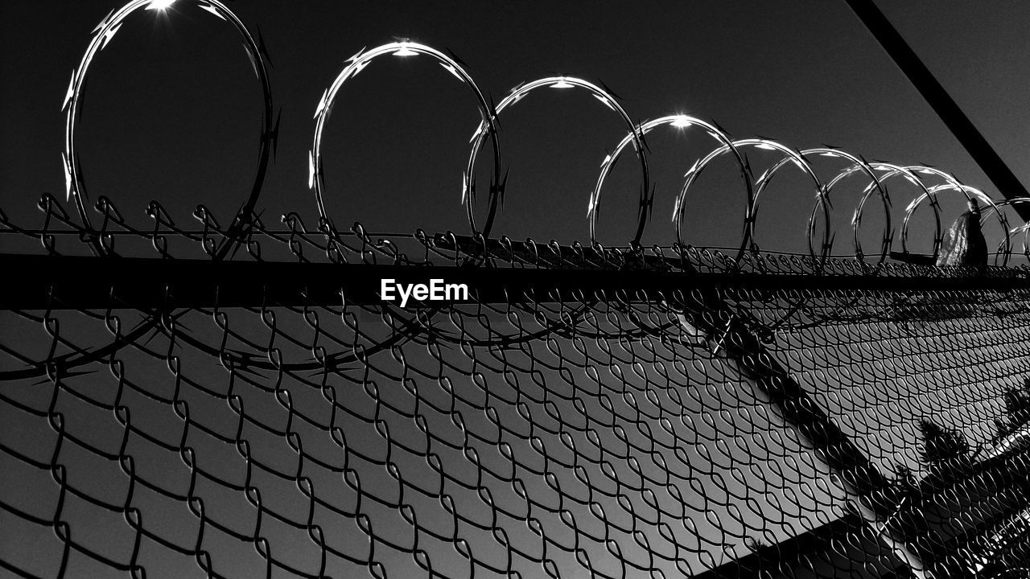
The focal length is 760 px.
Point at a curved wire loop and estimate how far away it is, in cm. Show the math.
Position in the image: (353, 72)
Endpoints: (316, 117), (493, 120)
Size in pixels = √((493 - 316)² + (120 - 117)²) = 177 px
Physical size ≈ 28.0 cm
Distance = focal length × physical size / size in pixels = 760 × 28.0 / 177 = 120.2 cm
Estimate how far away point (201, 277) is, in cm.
84.6
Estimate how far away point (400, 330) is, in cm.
100.7
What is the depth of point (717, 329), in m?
1.271
